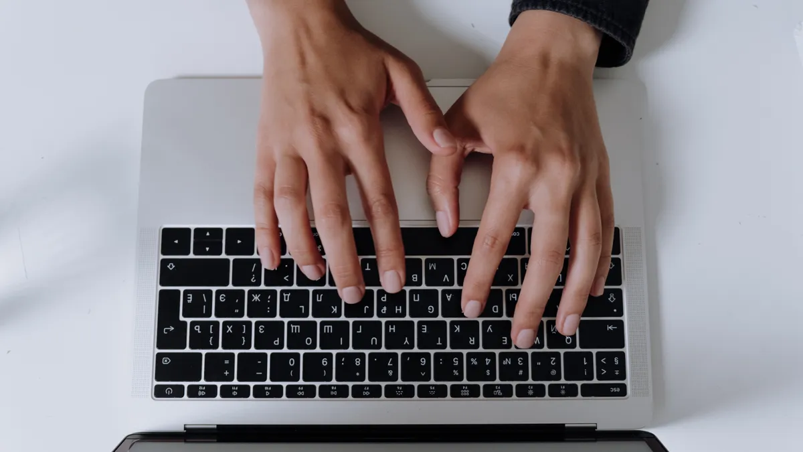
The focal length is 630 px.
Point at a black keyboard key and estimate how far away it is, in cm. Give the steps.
Position in the image: (193, 272)
Edges: (159, 272), (228, 272)
Apparent size = 228 - 159 = 69 px
Physical size ≈ 4.1 cm
Depth = focal length * physical size / apparent size = 630 * 4.1 / 69 = 37.4 cm
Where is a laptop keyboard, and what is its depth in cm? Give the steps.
Position in the image: (372, 333)
Edges: (156, 314), (622, 339)
Apparent size = sqrt((622 - 156)^2 + (339 - 314)^2) = 467 px
Physical size ≈ 27.7 cm
Depth = focal length * physical size / apparent size = 630 * 27.7 / 467 = 37.4 cm
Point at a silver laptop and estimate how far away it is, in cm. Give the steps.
Position in the image: (381, 340)
Edges: (136, 268), (646, 352)
Apparent size = sqrt((646 - 136)^2 + (352 - 268)^2) = 517 px
Physical size ≈ 30.7 cm
Depth = focal length * physical size / apparent size = 630 * 30.7 / 517 = 37.4 cm
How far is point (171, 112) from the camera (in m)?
0.392
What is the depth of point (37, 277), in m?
0.393
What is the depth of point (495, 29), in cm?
41.1
